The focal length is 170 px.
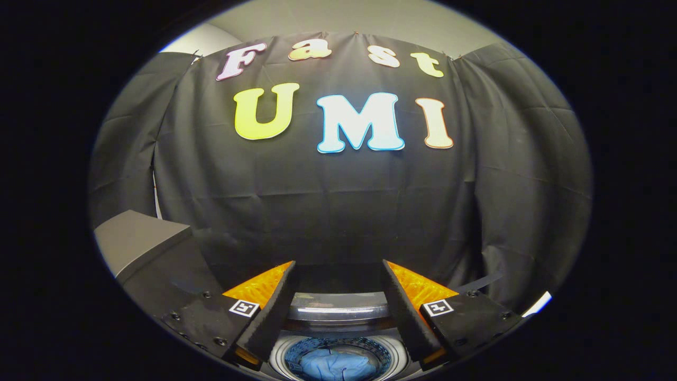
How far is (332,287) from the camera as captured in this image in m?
0.787

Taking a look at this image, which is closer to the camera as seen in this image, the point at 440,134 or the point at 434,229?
the point at 440,134

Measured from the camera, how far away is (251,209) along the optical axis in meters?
0.683

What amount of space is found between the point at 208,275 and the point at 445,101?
1596mm

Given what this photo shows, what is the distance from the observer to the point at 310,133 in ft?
2.148

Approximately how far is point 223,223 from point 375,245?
0.715m

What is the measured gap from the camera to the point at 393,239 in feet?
2.435

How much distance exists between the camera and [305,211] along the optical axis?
70.9 centimetres

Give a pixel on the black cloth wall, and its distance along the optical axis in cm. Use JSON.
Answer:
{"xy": [339, 201], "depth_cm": 70.5}

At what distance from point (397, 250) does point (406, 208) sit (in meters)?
0.232

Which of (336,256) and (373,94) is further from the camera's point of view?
(336,256)

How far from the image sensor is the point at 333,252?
0.747 metres

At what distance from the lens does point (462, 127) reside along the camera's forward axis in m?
0.646

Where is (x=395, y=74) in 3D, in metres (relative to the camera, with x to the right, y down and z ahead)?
(0.254, -0.680, 0.597)

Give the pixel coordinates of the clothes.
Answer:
[335, 364]

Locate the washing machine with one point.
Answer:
(339,318)

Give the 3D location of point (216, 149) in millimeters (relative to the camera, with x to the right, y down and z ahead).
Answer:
(-573, -251, 596)

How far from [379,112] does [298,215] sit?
0.605 metres

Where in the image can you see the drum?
(296, 354)

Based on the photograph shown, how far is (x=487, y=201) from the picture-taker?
1.865ft
